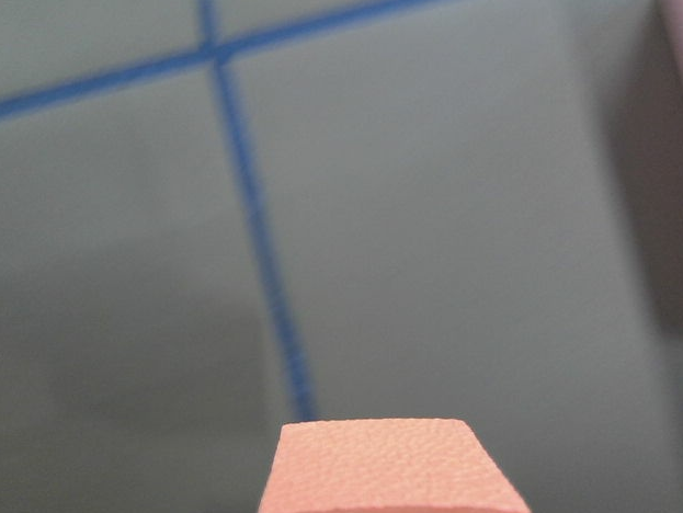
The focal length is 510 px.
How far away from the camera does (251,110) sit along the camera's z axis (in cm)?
26.1

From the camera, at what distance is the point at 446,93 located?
0.878ft

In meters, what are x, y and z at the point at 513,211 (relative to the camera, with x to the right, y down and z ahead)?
(0.091, -0.024, 0.269)

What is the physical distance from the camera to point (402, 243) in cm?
26.6

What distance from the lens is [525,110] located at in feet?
0.885

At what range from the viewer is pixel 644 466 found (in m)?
0.273

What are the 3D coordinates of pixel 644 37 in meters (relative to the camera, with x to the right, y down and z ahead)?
(0.164, -0.118, 0.273)

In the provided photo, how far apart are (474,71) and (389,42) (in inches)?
1.85

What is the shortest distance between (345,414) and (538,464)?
107 millimetres

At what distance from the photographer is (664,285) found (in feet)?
0.898

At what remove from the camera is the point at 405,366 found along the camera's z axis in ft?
0.870

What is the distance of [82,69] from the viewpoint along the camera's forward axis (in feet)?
0.839

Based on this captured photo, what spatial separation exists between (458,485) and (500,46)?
0.775ft

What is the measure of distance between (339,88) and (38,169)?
0.511 feet

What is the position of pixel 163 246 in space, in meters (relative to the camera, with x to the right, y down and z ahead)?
(-0.089, -0.005, 0.257)

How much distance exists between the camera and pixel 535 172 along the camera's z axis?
270mm

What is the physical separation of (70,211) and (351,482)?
0.215m

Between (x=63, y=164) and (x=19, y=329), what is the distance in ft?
0.277
